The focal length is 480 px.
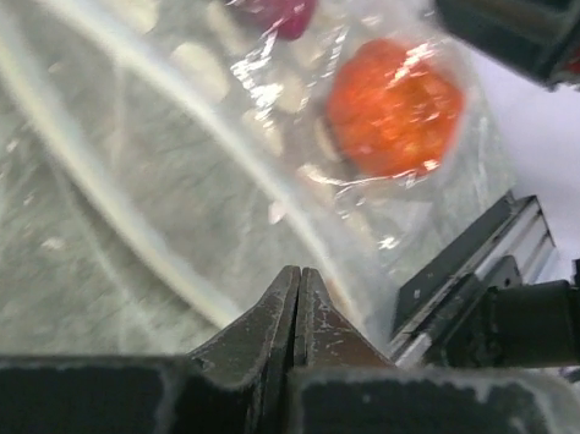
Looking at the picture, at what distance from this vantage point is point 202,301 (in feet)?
0.614

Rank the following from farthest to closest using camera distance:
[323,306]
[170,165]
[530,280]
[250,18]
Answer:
[530,280] > [250,18] > [170,165] > [323,306]

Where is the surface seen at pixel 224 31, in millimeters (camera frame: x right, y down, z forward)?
(-32, -92, 239)

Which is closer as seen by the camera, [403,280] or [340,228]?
[340,228]

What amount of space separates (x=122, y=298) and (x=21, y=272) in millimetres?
32

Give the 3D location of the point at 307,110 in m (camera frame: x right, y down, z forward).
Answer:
(0.010, -0.061, 0.274)

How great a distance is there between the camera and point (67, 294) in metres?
0.152

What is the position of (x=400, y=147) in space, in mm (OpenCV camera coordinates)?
(60, -38, 256)

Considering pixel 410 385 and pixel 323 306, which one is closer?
pixel 410 385

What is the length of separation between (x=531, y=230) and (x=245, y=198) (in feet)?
1.472

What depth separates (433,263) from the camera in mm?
351

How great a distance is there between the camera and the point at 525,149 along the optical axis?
0.588 metres

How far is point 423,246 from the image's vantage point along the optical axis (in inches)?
13.18

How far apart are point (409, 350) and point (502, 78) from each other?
0.435m

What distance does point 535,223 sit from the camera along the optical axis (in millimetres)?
570

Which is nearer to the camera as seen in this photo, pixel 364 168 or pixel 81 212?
pixel 81 212

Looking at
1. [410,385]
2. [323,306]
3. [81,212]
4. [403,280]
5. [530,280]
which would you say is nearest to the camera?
[410,385]

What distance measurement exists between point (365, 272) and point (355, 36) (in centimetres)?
17.6

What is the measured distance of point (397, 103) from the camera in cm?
25.9

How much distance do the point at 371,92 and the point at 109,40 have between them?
0.445 ft

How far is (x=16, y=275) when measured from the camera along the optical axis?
143 millimetres

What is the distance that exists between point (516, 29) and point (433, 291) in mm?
214

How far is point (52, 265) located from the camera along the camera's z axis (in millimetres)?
151
